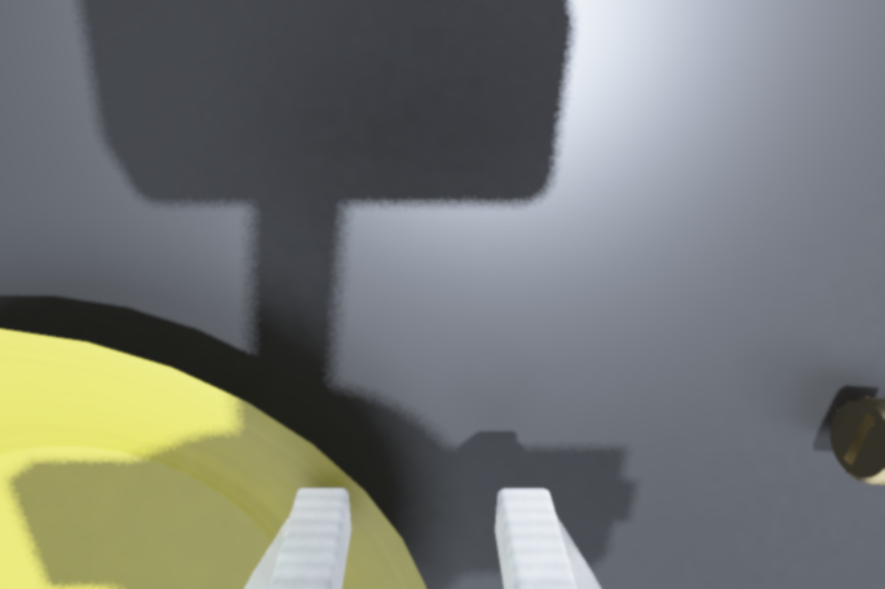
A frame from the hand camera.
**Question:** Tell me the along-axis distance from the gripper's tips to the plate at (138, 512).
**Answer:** Approximately 1.4 cm

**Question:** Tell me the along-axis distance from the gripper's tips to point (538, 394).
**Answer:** Approximately 1.8 cm

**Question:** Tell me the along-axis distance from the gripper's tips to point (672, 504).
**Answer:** Approximately 1.9 cm

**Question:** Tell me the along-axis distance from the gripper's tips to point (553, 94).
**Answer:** Approximately 1.8 cm

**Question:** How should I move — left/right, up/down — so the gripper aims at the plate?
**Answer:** Left: 5.7 cm, down: 1.4 cm

